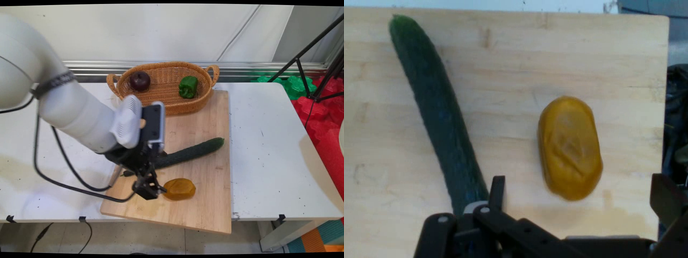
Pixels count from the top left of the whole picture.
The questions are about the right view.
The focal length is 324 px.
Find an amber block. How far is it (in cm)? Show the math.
Pixel: (569, 147)
Edges: (559, 97), (578, 200)
Span in the image = √((578 − 559)² + (200 − 97)²) = 105 px
Actual span ≈ 9.1 cm
Distance from the camera = focal length × actual span ÷ span in the image = 324 × 9.1 ÷ 105 = 28.1 cm
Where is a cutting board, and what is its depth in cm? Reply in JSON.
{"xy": [505, 70], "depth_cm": 36.0}
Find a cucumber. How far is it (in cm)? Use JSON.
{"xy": [438, 115], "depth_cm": 32.2}
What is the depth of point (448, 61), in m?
0.372
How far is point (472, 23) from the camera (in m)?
0.377
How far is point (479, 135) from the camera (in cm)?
34.9
